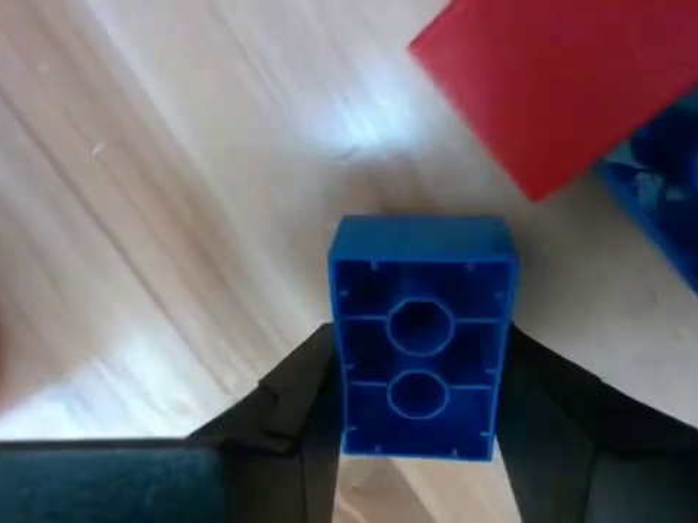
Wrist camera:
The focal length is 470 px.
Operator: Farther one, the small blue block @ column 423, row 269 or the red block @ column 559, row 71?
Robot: the small blue block
